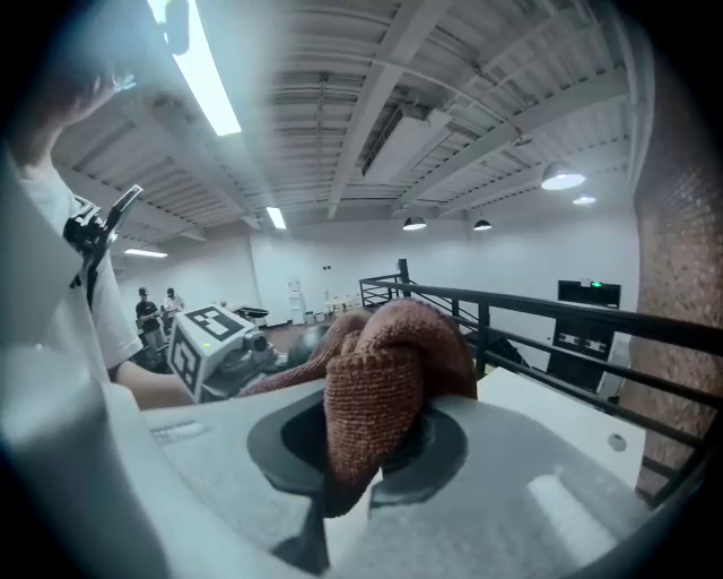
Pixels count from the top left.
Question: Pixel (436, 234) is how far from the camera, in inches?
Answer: Roughly 207.2 in

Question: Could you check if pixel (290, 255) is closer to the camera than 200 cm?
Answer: No

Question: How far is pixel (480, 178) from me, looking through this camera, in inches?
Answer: Roughly 121.0 in

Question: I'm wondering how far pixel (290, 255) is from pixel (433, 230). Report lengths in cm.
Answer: Roughly 443.8 cm

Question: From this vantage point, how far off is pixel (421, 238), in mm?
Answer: Roughly 5145 mm

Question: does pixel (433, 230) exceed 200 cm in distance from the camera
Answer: Yes

